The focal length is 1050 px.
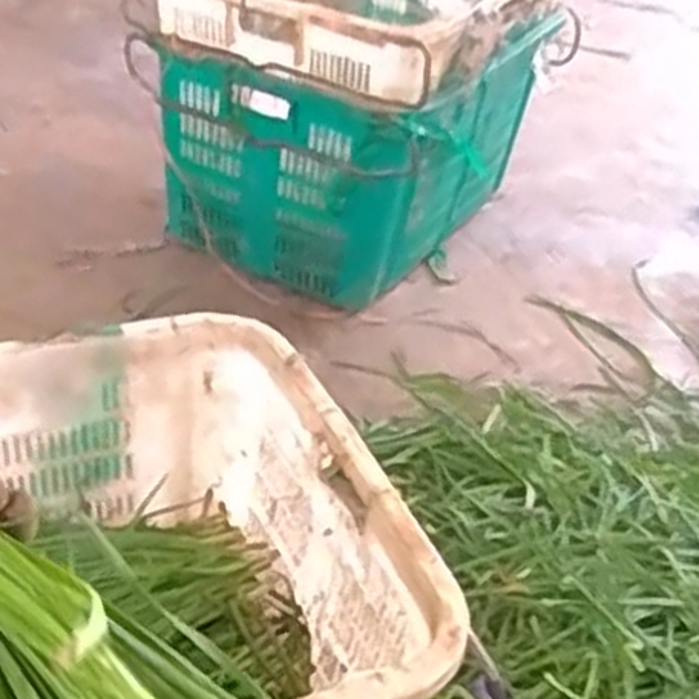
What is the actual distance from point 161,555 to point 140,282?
814mm

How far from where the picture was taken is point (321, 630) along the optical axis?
1006 mm

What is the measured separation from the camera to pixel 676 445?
1.518m

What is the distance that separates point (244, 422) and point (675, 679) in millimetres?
504

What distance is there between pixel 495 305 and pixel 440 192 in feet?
0.694

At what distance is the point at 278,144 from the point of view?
1.627 m

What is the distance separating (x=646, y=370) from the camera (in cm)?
170.8

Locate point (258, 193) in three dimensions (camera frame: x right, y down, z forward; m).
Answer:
(-0.146, -0.247, 1.691)

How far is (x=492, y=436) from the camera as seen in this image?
1.484 m

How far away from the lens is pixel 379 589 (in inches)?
34.50

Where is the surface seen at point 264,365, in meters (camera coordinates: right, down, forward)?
(-0.084, 0.016, 1.039)

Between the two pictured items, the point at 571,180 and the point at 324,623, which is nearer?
the point at 324,623

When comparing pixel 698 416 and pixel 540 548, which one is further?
pixel 698 416

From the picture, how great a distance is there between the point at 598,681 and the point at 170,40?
44.23 inches

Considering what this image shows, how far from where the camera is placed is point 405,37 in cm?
142.0

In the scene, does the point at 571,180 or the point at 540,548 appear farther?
the point at 571,180

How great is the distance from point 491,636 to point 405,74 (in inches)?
30.00

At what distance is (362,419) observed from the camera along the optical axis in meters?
1.509

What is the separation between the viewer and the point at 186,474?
3.694 feet

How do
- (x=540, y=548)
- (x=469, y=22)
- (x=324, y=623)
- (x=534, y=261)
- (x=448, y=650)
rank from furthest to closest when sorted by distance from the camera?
(x=534, y=261) > (x=469, y=22) > (x=540, y=548) > (x=324, y=623) > (x=448, y=650)

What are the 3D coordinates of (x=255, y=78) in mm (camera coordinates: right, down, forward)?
(-141, -401, 1590)

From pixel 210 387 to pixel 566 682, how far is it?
46.3cm

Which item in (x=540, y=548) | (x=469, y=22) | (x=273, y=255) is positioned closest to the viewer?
(x=540, y=548)
